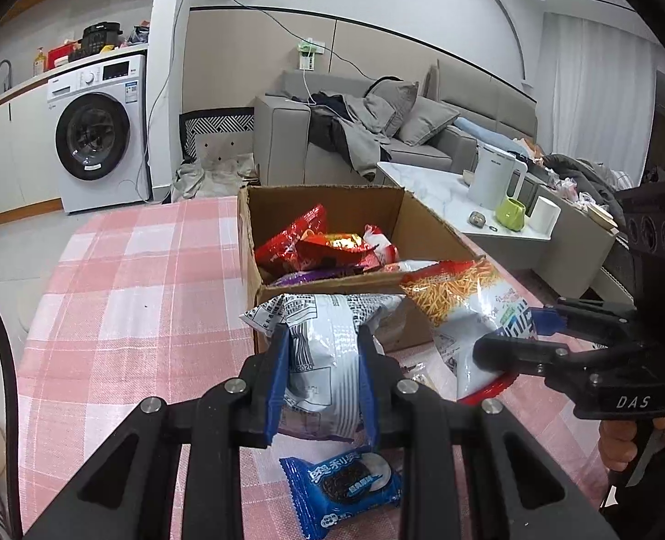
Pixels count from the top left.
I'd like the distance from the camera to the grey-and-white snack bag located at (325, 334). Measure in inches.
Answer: 4.8
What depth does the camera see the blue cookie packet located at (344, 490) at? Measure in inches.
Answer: 5.8
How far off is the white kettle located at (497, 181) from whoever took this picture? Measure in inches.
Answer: 36.6
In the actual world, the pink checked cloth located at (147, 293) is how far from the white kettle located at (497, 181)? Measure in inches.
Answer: 45.1
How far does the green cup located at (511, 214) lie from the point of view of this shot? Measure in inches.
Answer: 33.2
